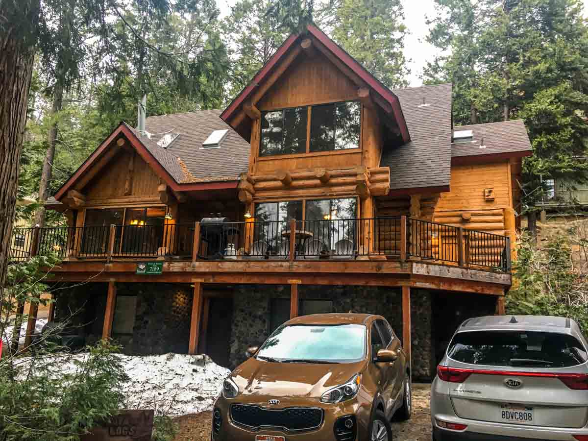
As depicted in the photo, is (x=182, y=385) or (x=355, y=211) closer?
(x=182, y=385)

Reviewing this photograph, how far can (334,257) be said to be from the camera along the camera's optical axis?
476 inches

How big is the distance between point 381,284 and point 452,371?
6160 millimetres

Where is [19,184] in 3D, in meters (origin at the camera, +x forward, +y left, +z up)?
(12.04, 7.16, 0.93)

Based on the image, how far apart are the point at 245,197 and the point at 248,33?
2322 centimetres

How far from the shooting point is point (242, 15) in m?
29.7

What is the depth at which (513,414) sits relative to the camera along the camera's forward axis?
441 centimetres

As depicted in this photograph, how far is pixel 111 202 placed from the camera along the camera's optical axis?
16.7 meters

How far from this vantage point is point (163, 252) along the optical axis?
14820 millimetres

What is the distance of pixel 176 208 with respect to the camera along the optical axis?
1592 centimetres

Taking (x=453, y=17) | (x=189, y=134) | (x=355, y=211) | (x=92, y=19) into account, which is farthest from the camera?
(x=453, y=17)

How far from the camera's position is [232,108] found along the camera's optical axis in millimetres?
14492

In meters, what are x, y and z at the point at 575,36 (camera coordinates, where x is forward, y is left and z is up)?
(24.38, -14.86, 9.75)

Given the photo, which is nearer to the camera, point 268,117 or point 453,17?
point 268,117

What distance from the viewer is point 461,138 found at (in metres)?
18.0

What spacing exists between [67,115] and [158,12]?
15026 mm

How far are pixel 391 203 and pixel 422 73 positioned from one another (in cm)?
1882

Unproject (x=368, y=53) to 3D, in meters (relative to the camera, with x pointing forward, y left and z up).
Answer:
(31.41, -5.06, 11.36)

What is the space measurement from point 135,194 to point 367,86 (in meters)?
8.95

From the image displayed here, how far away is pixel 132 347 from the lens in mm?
14734

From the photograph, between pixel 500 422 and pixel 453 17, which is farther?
pixel 453 17

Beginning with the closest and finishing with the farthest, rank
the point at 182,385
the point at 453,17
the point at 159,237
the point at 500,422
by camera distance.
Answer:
the point at 500,422, the point at 182,385, the point at 159,237, the point at 453,17

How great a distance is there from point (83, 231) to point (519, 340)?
581 inches
